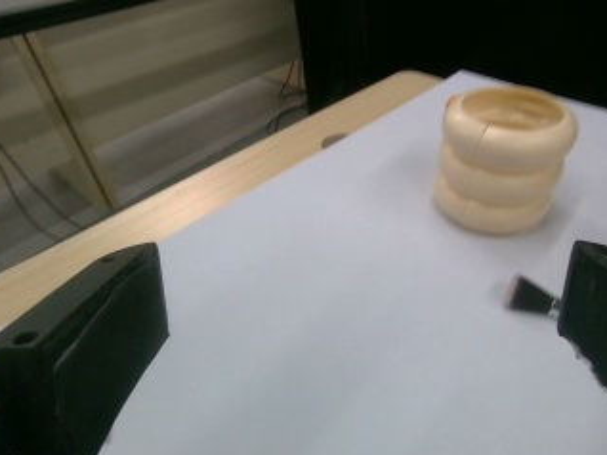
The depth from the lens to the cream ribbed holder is 0.321 metres.
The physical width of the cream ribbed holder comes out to 0.093 metres.
